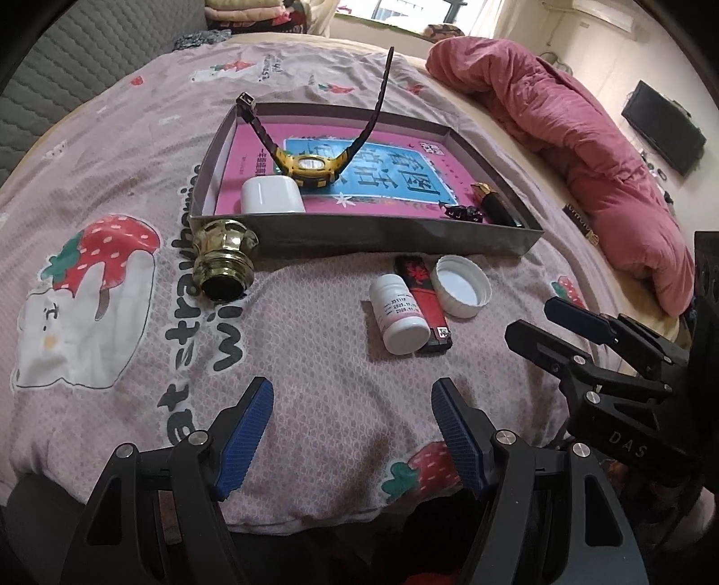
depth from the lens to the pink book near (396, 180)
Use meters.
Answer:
0.251m
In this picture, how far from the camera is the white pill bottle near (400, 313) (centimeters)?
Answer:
15.3cm
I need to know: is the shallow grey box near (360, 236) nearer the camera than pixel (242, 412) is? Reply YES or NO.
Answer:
NO
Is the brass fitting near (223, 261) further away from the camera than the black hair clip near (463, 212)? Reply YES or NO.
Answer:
NO
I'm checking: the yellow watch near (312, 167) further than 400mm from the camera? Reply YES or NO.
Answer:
NO
